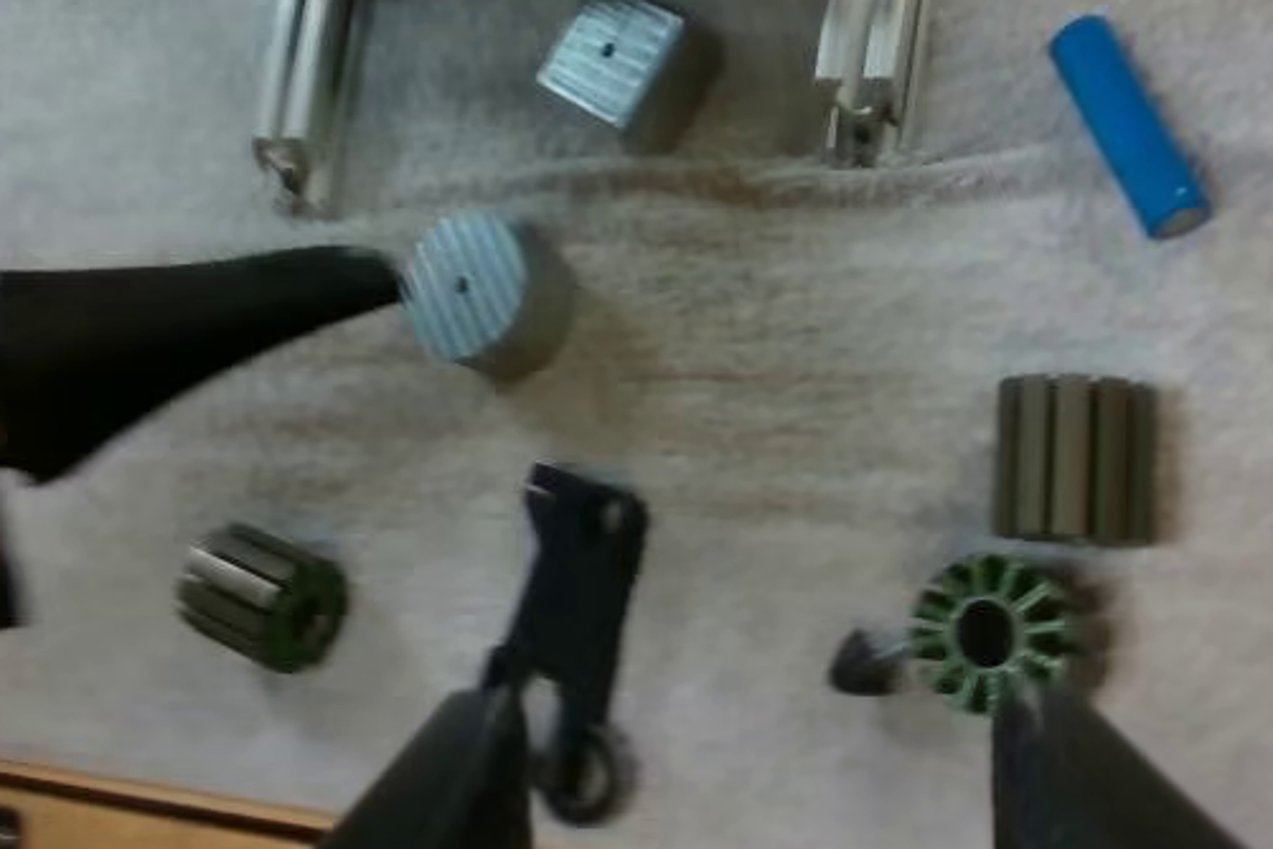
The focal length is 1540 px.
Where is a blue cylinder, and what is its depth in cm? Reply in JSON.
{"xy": [1157, 179], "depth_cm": 40.4}
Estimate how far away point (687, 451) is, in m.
0.475
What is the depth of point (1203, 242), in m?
0.412
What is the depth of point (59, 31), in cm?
66.4
